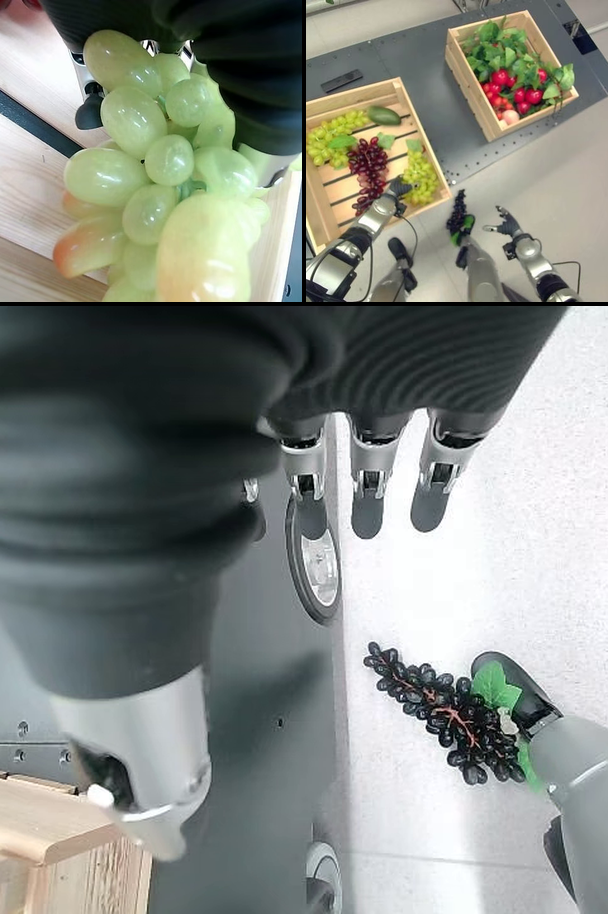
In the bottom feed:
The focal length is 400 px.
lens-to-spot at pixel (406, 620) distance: 25 in
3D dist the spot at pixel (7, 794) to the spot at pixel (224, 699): 6 in
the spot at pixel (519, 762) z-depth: 20 in
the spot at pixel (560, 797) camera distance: 10 in
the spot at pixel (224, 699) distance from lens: 14 in
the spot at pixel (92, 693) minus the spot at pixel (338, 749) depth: -23 in
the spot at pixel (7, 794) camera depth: 9 in
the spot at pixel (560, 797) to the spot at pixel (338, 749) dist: 16 in
